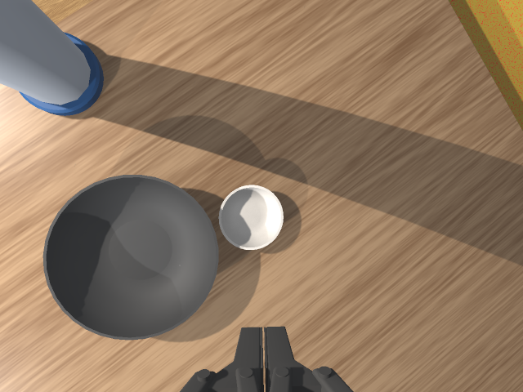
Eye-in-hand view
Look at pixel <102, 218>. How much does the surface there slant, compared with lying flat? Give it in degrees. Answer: Around 30 deg.
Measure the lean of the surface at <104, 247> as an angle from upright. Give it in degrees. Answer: Around 85 deg.
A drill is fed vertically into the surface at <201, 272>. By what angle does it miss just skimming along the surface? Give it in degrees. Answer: Around 40 deg.
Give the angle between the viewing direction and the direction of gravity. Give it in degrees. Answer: Around 11 deg.
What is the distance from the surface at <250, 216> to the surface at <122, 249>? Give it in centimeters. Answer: Around 16 cm.
